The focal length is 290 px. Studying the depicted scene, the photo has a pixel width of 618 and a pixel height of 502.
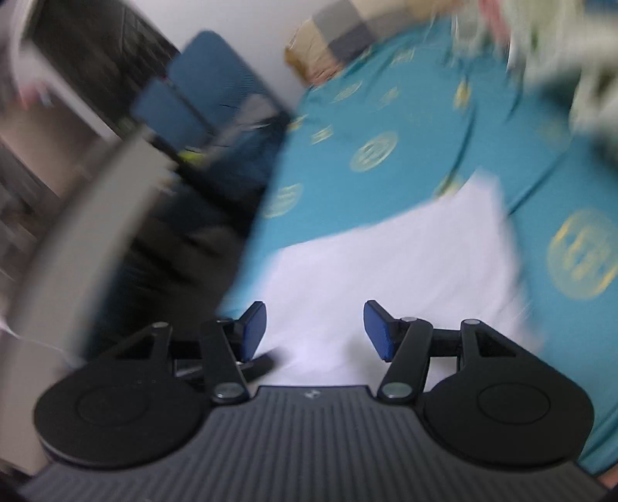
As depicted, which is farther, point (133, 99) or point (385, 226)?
point (133, 99)

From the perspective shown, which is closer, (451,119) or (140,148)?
(451,119)

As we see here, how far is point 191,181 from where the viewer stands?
0.888 metres

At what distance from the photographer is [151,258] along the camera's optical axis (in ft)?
4.679

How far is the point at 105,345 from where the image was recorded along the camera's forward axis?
1273 mm

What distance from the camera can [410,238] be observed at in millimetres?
273

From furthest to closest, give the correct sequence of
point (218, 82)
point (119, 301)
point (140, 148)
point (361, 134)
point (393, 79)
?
point (119, 301), point (218, 82), point (140, 148), point (393, 79), point (361, 134)

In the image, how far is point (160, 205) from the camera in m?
1.295

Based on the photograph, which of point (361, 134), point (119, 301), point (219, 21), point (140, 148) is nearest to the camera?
point (361, 134)

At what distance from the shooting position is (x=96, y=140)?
1.554 meters

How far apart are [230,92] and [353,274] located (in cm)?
130.6

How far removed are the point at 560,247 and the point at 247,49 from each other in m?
1.418

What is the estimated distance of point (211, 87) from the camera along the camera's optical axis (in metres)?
1.234

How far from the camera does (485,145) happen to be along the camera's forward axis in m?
0.325

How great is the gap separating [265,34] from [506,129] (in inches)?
46.56

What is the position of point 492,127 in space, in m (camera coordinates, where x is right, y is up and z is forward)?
(0.256, 0.164, 0.335)

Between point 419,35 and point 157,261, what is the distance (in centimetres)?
161.8

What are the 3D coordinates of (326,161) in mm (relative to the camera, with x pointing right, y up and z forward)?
(23, 154, 544)

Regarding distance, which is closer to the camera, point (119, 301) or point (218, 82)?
point (218, 82)

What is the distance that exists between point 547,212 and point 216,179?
1.208m

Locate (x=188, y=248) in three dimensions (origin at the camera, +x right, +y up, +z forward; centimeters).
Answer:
(-87.4, -5.2, 186.3)

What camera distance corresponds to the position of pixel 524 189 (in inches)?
9.85

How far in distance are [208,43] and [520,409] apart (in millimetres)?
1535
